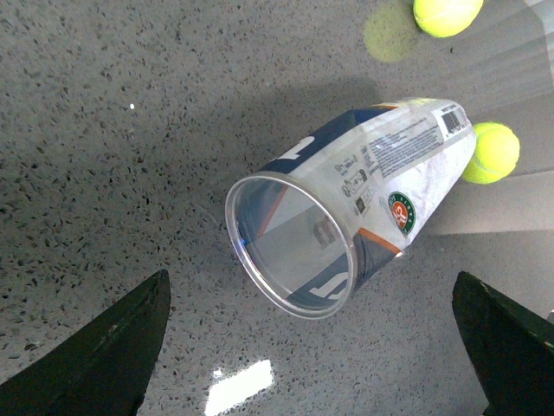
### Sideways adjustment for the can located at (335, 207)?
0.6 inches right

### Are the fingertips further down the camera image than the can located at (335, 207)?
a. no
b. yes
b.

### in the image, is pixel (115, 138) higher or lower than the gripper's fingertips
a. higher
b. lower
a.

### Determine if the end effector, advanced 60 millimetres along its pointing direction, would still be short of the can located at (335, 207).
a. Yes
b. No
b.

